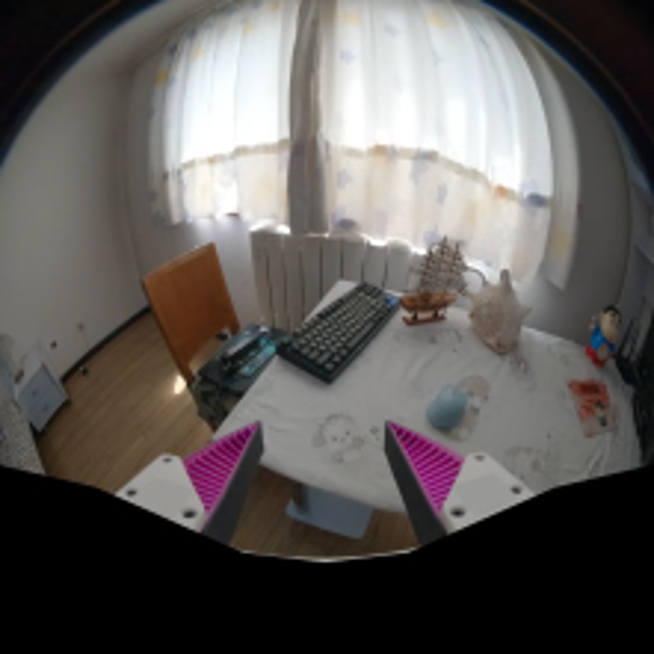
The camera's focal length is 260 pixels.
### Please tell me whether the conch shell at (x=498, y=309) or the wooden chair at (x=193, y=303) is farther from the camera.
The wooden chair, it's more distant.

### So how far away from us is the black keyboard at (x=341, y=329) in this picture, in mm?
That's 547 millimetres.

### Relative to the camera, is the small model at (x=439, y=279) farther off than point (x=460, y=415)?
yes

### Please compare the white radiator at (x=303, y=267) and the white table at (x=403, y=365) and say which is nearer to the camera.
The white table is nearer the lens.

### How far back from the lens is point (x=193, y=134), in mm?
Maybe 786 millimetres.

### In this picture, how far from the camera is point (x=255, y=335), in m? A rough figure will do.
Approximately 1.00 metres.

